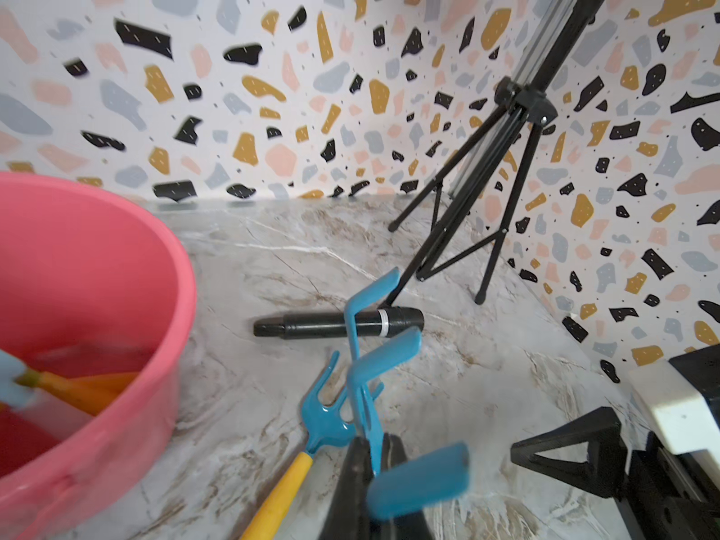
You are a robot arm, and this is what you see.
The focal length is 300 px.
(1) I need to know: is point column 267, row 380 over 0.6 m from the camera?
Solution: no
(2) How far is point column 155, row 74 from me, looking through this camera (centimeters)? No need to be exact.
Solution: Looks like 40 cm.
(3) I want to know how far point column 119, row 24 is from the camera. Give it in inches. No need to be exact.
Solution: Roughly 14 in.
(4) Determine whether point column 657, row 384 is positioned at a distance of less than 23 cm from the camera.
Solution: yes
